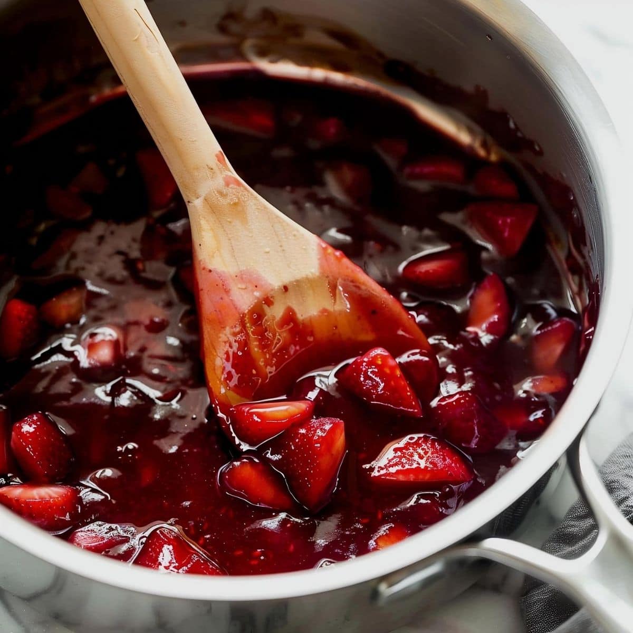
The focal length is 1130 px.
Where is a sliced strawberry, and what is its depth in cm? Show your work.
Location: (420, 463)
Endpoints: (365, 467), (468, 463)
Apparent size = sqrt((468 - 365)**2 + (467 - 463)**2) = 103 px
Real size ~ 2.8 cm
Depth = focal length * real size / apparent size = 1130 * 2.8 / 103 = 30.7 cm
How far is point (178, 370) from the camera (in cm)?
34.2
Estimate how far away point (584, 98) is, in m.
0.301
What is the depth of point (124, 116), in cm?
37.5
